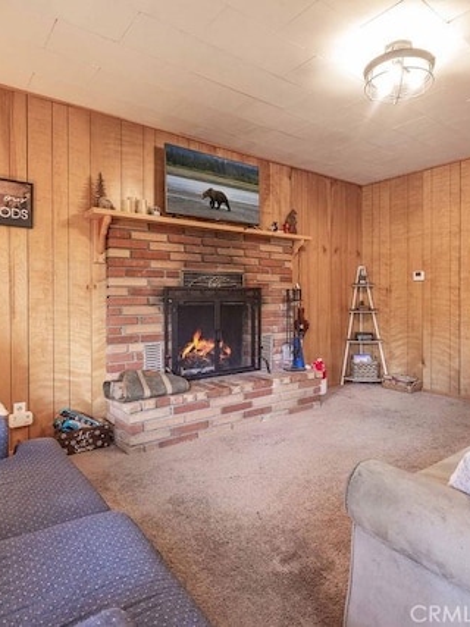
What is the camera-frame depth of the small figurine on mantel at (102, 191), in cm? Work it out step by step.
Edges: (98, 172), (112, 210)
True size across the view ≈ 30.4 cm
Apparent size = sqrt((112 - 98)^2 + (210 - 172)^2) = 40 px
Focal length ≈ 410 px
Depth = focal length * true size / apparent size = 410 * 30.4 / 40 = 311.6 cm
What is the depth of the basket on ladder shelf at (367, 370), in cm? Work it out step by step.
Edges: (351, 372), (379, 372)
True size across the view ≈ 33.8 cm
Apparent size = 379 - 351 = 28 px
Depth = focal length * true size / apparent size = 410 * 33.8 / 28 = 494.9 cm
